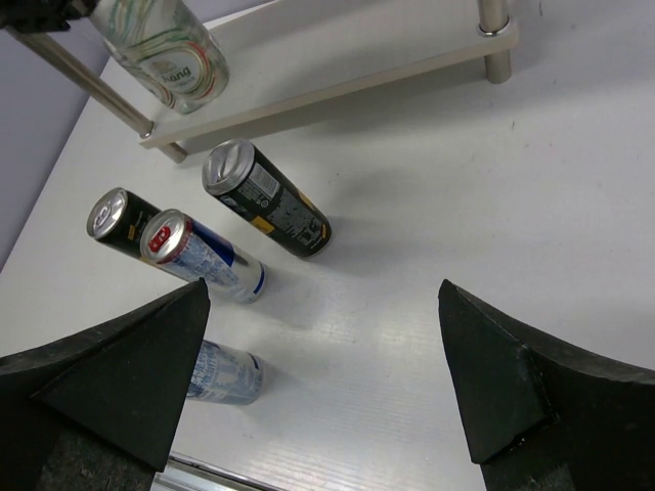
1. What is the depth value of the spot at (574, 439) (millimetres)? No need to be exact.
64 mm
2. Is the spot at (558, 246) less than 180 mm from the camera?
no
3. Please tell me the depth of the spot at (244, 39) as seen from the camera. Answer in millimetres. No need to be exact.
554 mm
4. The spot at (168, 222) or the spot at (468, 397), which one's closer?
the spot at (468, 397)
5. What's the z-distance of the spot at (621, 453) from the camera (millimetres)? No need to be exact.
57 mm
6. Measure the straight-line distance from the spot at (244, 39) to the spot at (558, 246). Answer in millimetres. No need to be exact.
478 mm
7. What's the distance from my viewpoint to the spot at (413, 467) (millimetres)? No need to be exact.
319 mm
